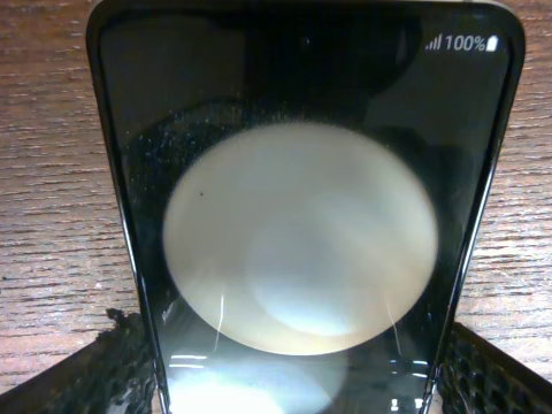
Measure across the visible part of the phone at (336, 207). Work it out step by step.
Real span ≈ 7.1 cm
Endpoints: (120, 207), (483, 207)
Apparent span = 483 - 120 = 363 px
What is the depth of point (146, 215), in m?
0.071
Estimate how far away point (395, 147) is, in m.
0.066
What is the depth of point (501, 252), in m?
0.087
